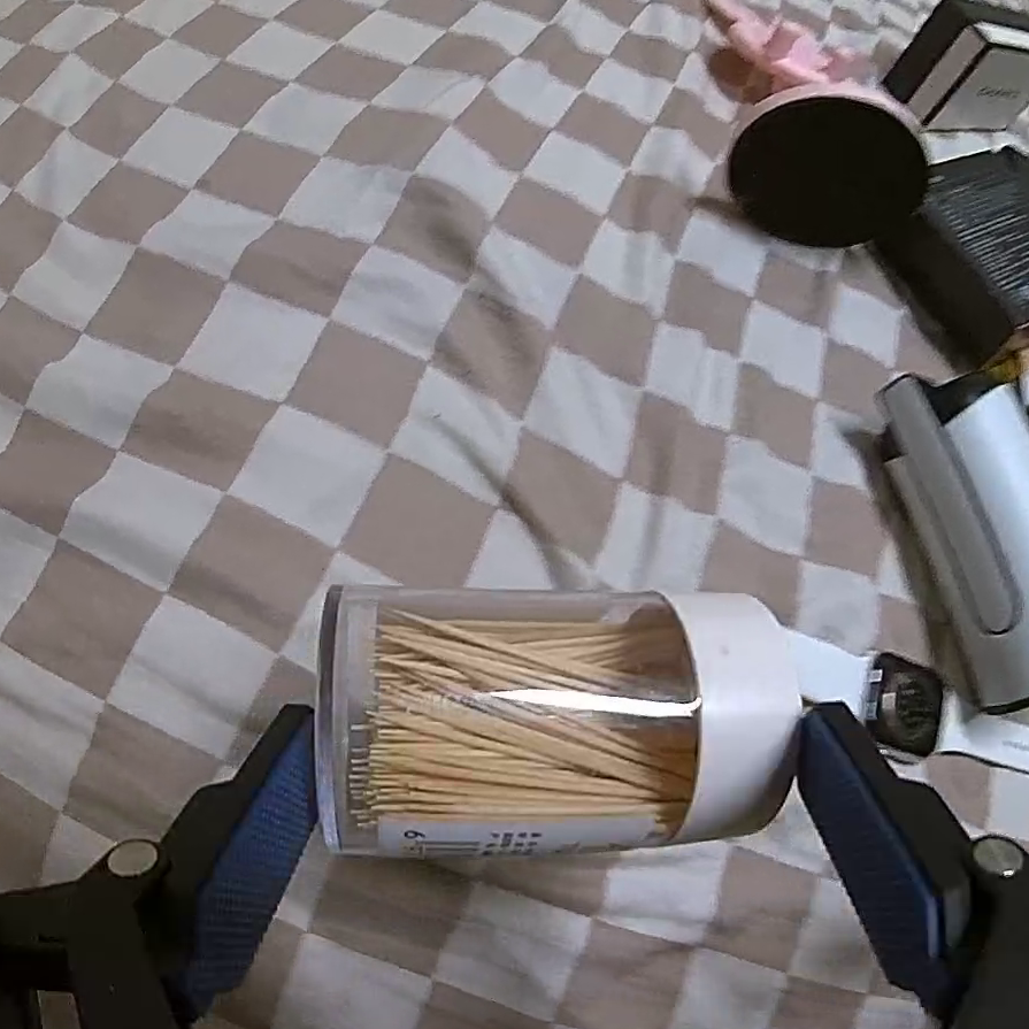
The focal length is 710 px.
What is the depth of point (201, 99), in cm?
23.7
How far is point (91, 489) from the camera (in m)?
0.184
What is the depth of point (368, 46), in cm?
27.1
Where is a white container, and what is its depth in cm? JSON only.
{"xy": [478, 721], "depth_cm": 11.0}
